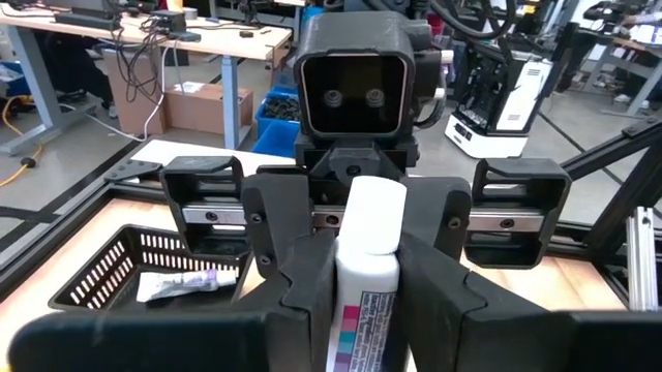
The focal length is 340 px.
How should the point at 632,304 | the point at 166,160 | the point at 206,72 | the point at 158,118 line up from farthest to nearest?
the point at 206,72, the point at 158,118, the point at 166,160, the point at 632,304

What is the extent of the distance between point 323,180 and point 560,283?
453 mm

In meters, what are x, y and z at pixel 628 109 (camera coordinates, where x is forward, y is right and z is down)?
(4.160, 3.696, -1.011)

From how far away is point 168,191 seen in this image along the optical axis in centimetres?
16.0

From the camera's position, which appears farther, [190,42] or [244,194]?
[190,42]

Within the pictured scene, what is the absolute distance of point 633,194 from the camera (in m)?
0.437

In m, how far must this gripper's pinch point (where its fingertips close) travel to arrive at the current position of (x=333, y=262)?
0.021

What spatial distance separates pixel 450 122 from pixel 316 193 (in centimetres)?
301.5

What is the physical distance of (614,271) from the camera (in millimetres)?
482

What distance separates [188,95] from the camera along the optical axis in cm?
219.1

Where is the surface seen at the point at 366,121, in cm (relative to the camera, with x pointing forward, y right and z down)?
(15.5, 1.5, -3.1)

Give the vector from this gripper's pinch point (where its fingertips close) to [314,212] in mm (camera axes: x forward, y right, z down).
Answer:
(46, -19, -8)

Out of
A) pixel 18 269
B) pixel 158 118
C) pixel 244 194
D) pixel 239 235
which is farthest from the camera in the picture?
pixel 158 118

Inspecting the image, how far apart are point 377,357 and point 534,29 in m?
3.282

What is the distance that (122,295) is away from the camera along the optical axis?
0.355 meters

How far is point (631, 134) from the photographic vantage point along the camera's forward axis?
388 mm

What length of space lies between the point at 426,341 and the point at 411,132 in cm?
10.5

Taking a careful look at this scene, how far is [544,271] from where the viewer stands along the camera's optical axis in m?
0.471

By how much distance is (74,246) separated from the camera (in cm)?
40.2

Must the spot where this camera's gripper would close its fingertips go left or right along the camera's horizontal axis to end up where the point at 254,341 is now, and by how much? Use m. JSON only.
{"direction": "left", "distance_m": 0.018}

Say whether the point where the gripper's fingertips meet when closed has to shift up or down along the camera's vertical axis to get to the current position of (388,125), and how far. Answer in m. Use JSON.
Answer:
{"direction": "up", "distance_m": 0.049}

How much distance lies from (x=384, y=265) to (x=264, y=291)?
0.111 feet

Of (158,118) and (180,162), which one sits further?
(158,118)

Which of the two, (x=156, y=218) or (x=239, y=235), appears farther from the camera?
(x=156, y=218)

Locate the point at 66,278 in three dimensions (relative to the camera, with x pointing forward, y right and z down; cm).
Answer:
(36.5, -29.4, 9.8)

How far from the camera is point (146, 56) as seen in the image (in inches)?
64.06

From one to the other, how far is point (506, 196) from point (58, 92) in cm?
304.3
